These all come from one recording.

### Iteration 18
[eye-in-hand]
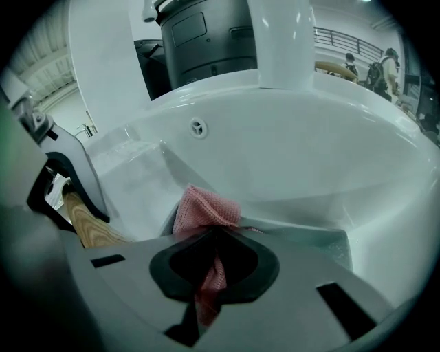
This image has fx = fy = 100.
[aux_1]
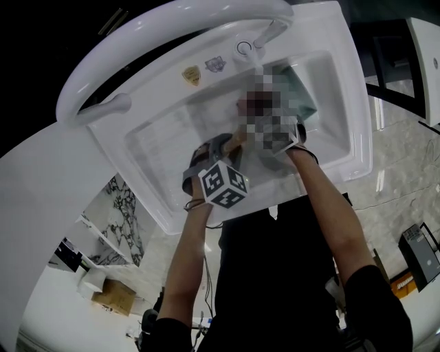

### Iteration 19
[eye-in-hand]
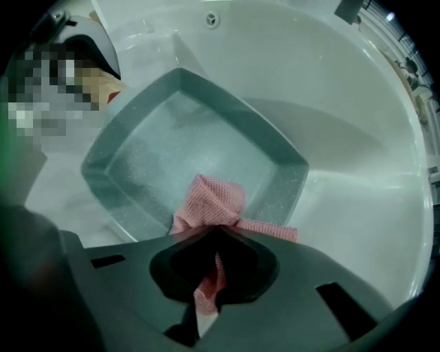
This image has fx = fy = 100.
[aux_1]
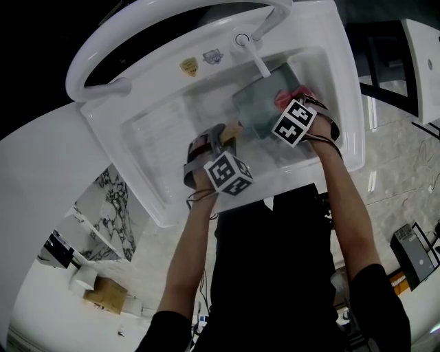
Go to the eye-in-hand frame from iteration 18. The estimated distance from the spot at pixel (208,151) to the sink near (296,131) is 9.8 cm.
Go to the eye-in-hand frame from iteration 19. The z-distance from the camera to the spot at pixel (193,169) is 11.6 cm.
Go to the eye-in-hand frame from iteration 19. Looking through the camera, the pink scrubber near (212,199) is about 11.2 cm away.
